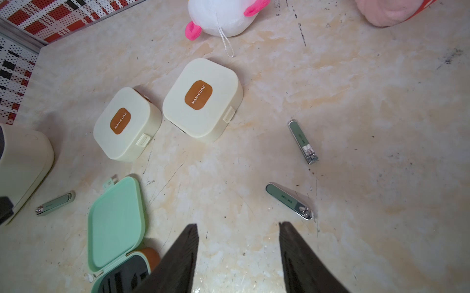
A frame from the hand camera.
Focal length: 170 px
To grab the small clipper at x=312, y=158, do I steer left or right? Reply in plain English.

To grasp the small clipper at x=312, y=158, the jaws have to slide right.

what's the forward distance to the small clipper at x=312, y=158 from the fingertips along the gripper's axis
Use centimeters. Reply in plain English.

Along where the gripper points, the separation between its tips and the small clipper at x=312, y=158 is 10.5 centimeters.

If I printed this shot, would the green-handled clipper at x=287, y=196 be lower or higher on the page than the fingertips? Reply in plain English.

The green-handled clipper at x=287, y=196 is higher in the shot.

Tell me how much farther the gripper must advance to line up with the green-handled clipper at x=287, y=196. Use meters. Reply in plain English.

The along-axis distance from the fingertips to the green-handled clipper at x=287, y=196 works out to 0.088 meters.

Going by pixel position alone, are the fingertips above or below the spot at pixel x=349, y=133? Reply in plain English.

In the picture, the fingertips are below the spot at pixel x=349, y=133.

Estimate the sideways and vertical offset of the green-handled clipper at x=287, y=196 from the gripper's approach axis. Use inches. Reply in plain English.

The in-plane displacement from the gripper axis to the green-handled clipper at x=287, y=196 amounts to 2.4 inches to the right and 2.0 inches down.

